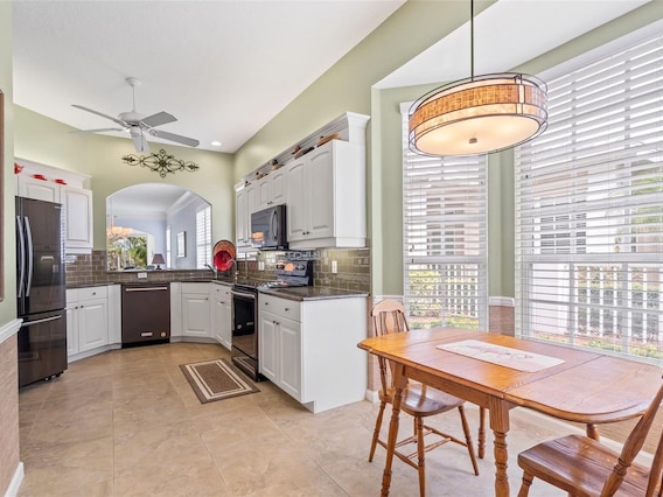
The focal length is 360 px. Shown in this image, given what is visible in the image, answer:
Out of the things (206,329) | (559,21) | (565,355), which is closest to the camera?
(565,355)

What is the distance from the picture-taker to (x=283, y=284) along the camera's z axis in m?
3.84

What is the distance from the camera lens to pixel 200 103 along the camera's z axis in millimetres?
4058

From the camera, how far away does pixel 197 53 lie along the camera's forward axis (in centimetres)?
309

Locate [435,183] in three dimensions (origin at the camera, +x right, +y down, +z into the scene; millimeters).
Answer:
(861, -537, 3023)

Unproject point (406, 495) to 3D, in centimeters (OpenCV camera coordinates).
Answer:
(39, 127, 188)

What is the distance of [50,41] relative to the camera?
2.82 m

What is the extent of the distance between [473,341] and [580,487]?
81 centimetres

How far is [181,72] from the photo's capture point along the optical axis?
3.40 meters

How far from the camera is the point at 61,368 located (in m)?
3.57

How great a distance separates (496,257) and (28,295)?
13.4 ft

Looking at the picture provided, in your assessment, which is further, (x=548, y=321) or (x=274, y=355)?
(x=274, y=355)

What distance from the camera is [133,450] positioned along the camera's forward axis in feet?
7.45

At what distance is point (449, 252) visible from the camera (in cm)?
299

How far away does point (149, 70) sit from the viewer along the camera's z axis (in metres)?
3.34

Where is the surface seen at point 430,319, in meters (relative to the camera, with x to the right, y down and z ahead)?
(0.81, 0.58, 3.02)

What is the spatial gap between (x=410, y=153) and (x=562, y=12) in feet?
4.16

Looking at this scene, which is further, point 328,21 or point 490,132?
point 328,21

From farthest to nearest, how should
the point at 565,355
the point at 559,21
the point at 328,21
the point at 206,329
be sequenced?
the point at 206,329
the point at 328,21
the point at 559,21
the point at 565,355

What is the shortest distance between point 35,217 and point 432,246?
3.57 meters

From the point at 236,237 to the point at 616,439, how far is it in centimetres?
466

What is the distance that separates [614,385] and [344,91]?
2.92 m

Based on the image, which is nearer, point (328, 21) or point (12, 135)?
point (12, 135)
